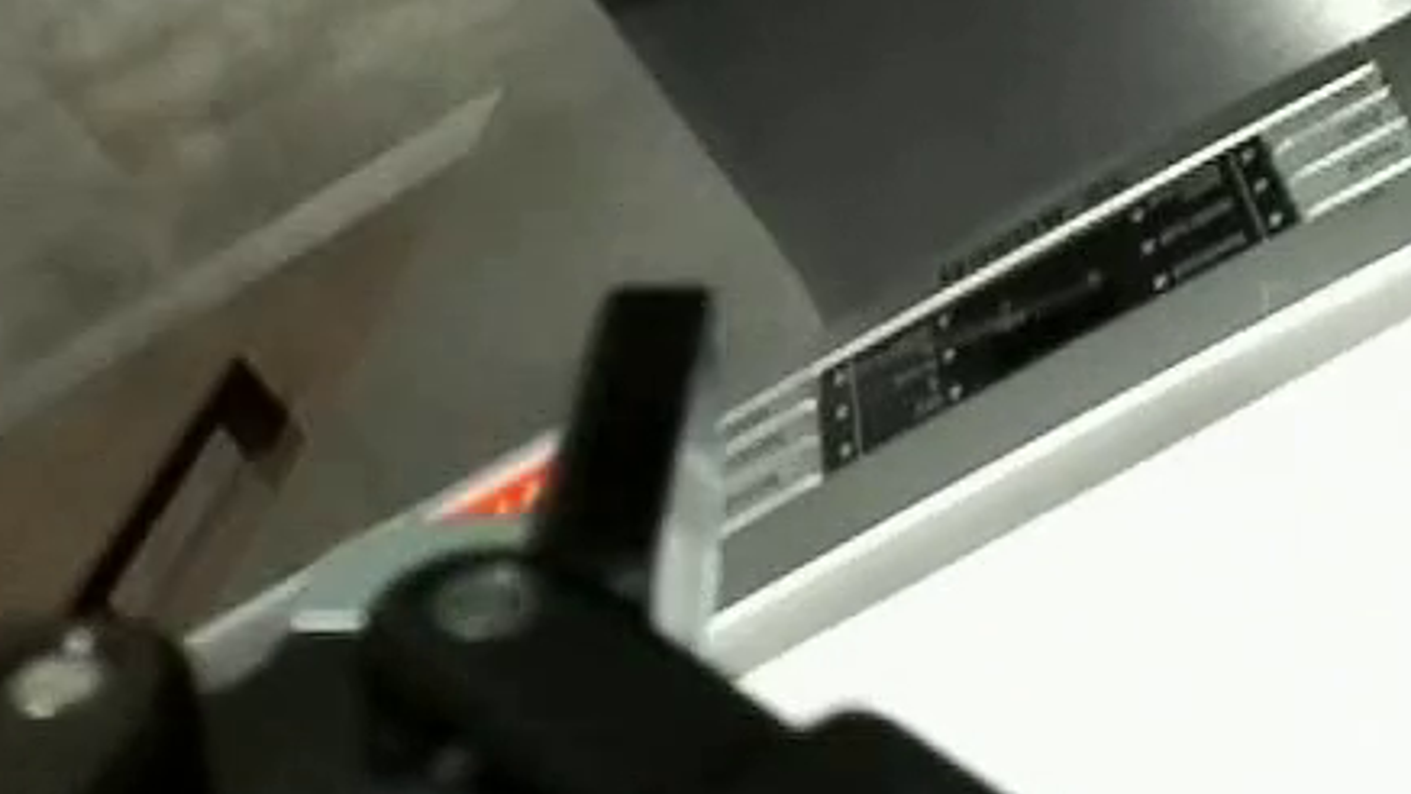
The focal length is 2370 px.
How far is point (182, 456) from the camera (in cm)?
93.9
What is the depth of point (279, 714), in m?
0.114
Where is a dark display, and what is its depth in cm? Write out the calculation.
Pixel: (1089, 275)
Opposite edges: (821, 419), (1277, 176)
Apparent span = sqrt((1277 - 821)^2 + (419 - 176)^2) = 517 px
Actual span: about 11.8 cm
Depth = focal length * actual span / apparent span = 2370 * 11.8 / 517 = 54.1 cm
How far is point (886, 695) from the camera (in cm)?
48.1
